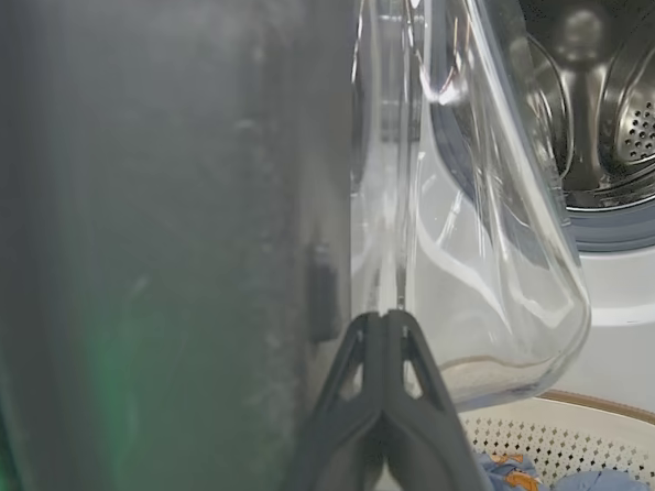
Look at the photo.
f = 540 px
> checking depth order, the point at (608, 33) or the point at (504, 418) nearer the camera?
point at (608, 33)
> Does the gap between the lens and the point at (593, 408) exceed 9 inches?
yes
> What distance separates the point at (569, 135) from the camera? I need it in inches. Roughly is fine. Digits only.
20
